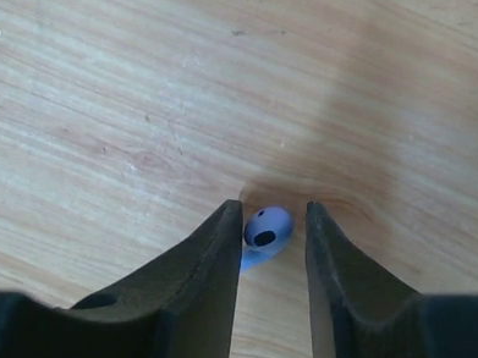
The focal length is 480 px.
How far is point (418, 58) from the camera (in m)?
0.138
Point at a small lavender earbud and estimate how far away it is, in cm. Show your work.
Position in the image: (268, 229)
Edges: (266, 259), (270, 206)
Size in pixels = √((270 - 266)² + (259 - 206)²) = 53 px
Real size ≈ 1.7 cm
Depth = focal length × real size / size in pixels = 480 × 1.7 / 53 = 15.4 cm
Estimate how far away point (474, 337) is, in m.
0.032
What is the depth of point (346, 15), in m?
0.138
